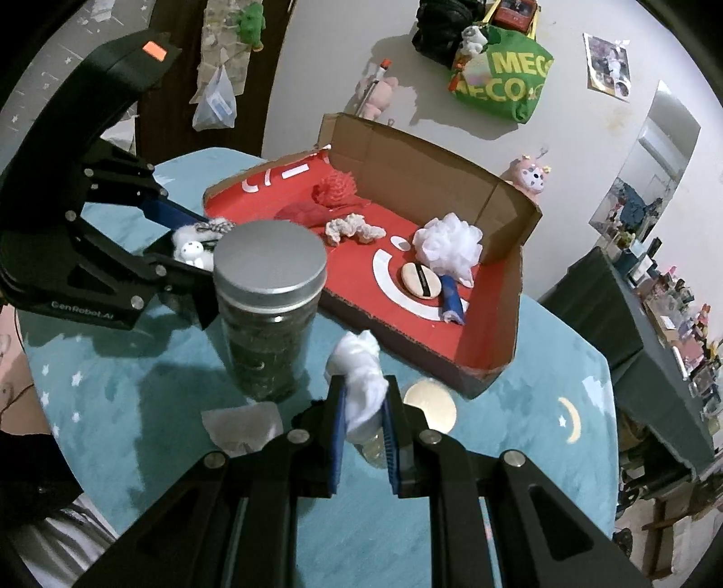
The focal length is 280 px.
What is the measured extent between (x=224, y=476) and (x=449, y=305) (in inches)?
11.33

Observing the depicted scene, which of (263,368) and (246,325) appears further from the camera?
(263,368)

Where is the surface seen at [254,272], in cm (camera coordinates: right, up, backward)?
(-4.8, 1.8, -11.4)

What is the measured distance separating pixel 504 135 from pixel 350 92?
2.392ft

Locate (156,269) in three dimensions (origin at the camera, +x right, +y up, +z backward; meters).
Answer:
(-0.105, 0.023, -0.111)

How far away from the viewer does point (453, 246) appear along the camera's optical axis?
33.0 cm

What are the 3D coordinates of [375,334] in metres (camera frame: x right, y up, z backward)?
(0.012, -0.019, -0.255)

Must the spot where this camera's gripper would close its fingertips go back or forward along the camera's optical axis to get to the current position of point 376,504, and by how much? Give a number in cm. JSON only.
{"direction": "forward", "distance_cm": 4.0}

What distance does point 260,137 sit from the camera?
1336 mm

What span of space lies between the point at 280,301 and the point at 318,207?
25.8 cm

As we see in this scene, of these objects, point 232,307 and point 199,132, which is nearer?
point 232,307

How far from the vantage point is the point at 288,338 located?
0.143 metres

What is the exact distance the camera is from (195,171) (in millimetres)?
411

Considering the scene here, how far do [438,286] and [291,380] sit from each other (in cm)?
21.8

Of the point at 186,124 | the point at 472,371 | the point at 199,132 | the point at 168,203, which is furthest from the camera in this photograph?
the point at 199,132

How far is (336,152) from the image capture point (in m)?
0.421

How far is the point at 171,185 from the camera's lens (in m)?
0.361

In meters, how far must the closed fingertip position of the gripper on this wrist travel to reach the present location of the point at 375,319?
0.106

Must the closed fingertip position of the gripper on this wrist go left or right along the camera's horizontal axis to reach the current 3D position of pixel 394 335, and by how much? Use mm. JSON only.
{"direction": "right", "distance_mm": 26}

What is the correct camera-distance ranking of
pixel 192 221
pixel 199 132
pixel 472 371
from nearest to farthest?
pixel 192 221 → pixel 472 371 → pixel 199 132

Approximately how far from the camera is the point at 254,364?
0.504 feet

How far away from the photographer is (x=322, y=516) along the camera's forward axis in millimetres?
155

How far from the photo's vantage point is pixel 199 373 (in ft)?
0.646

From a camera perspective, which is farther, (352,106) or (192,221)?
(352,106)

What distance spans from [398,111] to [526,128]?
0.559 metres

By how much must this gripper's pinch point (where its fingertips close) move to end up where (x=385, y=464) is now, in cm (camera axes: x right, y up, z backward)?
(1.6, -7.5, -5.4)

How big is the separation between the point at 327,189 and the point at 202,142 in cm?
118.2
